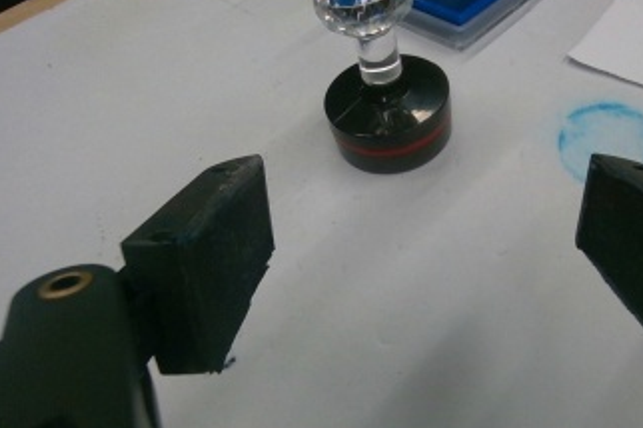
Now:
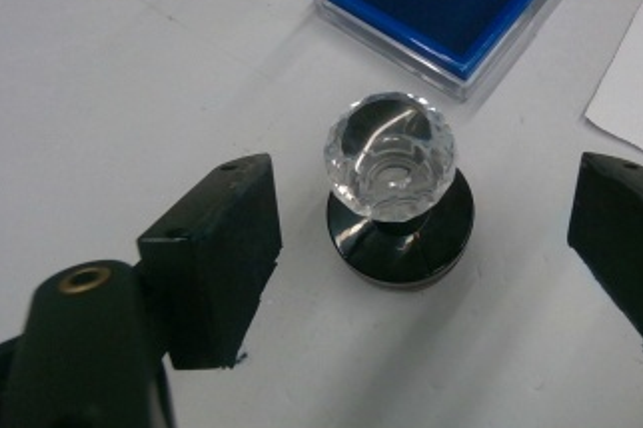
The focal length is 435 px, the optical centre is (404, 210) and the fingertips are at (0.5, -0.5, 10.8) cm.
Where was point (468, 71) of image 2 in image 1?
[463, 20]
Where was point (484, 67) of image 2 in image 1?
[479, 21]
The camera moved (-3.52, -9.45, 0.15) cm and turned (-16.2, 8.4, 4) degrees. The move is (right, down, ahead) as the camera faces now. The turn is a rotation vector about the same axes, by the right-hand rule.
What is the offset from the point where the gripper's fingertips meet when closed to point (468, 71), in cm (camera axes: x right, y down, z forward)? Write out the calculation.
Same point in image 1: (463, 20)
Lens distortion: small
Without the rotation = (463, 20) rotated by (16.2, -8.4, -4) degrees = (383, -152)
Parallax in y = -152 − 71 = -223 px
Pixels from centre = -152 − 210 = -362 px
Depth = (focal length × move down − pixels from centre × move ahead) ÷ parallax = (435 × (-9.45) − (-362) × 0.15) ÷ (-223) = (-4110.75 − (-54.3)) ÷ (-223) = -4056.45 ÷ (-223) = 18.2 cm
Right of the camera = (x − centre x) × depth ÷ focal length = (468 − 404) × 18.2 ÷ 435 = 2.7 cm
Down from the camera = (y − centre y) × depth ÷ focal length = (71 − 210) × 18.2 ÷ 435 = -5.8 cm
Offset = (right, down, depth) − fingertips = (2.7, -5.8, 18.2) − (0.5, -0.5, 10.8) = (2.2, -5.3, 7.4) cm
Between the fingers? no
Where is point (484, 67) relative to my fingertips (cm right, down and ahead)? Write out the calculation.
Same point in image 1: (479, 21)
Lens distortion: small
Without the rotation = (479, 21) rotated by (16.2, -8.4, -4) degrees = (402, -150)
Parallax in y = -150 − 67 = -217 px
Pixels from centre = -150 − 210 = -360 px
Depth = (focal length × move down − pixels from centre × move ahead) ÷ parallax = (435 × (-9.45) − (-360) × 0.15) ÷ (-217) = (-4110.75 − (-54)) ÷ (-217) = -4056.75 ÷ (-217) = 18.7 cm
Right of the camera = (x − centre x) × depth ÷ focal length = (484 − 404) × 18.7 ÷ 435 = 3.4 cm
Down from the camera = (y − centre y) × depth ÷ focal length = (67 − 210) × 18.7 ÷ 435 = -6.1 cm
Offset = (right, down, depth) − fingertips = (3.4, -6.1, 18.7) − (0.5, -0.5, 10.8) = (2.9, -5.6, 7.9) cm
Between the fingers? no
